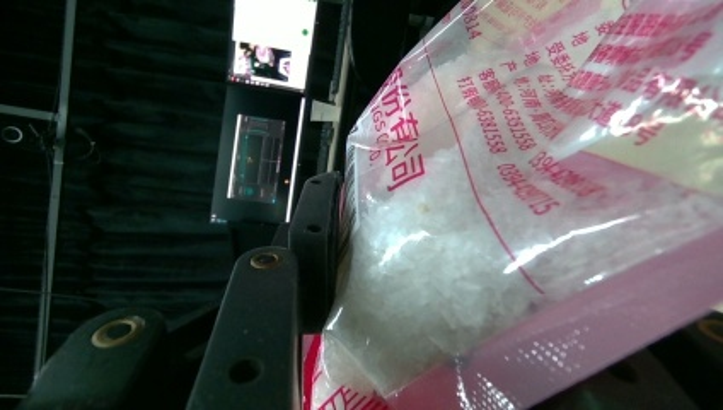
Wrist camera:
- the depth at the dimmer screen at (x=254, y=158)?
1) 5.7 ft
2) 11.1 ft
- 1
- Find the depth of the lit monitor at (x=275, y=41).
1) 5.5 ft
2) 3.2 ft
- 1
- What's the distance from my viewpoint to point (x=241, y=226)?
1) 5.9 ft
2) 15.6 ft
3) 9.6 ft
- 1
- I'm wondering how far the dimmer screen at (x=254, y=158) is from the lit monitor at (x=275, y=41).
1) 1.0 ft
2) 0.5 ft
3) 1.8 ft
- 3
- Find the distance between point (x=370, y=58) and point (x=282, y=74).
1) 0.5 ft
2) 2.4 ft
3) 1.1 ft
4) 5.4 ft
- 2
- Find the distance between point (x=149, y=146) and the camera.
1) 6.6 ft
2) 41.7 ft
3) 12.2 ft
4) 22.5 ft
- 1
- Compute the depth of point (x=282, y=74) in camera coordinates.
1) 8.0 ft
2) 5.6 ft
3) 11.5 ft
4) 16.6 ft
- 2
